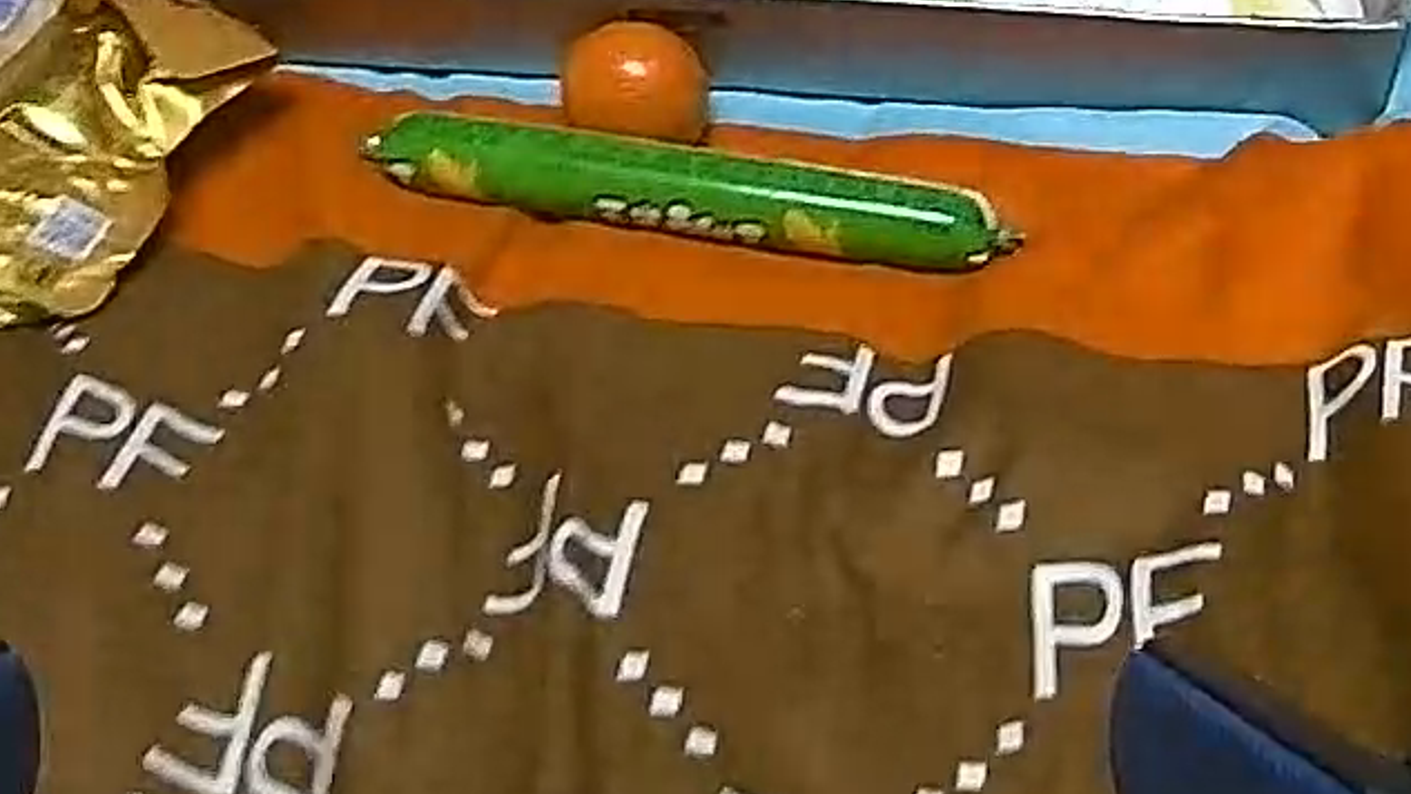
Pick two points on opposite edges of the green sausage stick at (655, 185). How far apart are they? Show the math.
True size ≈ 14.6 cm
Edges: (367, 143), (1020, 239)
Size in pixels = √((1020 − 367)² + (239 − 143)²) = 660 px
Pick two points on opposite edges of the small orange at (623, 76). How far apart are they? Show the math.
True size ≈ 3.3 cm
Edges: (562, 69), (708, 88)
Size in pixels = √((708 − 562)² + (88 − 69)²) = 147 px
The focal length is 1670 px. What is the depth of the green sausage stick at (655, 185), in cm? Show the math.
Distance = focal length × true size / size in pixels = 1670 × 14.6 / 660 = 36.9 cm
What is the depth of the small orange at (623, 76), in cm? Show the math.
Distance = focal length × true size / size in pixels = 1670 × 3.3 / 147 = 37.5 cm
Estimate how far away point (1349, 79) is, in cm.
34.1
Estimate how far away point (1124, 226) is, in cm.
33.9
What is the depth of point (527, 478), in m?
0.30
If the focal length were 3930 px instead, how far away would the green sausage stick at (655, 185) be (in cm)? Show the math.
Distance = focal length × true size / size in pixels = 3930 × 14.6 / 660 = 86.9 cm
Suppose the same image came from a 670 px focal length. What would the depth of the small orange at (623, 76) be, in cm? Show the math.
Distance = focal length × true size / size in pixels = 670 × 3.3 / 147 = 15.0 cm
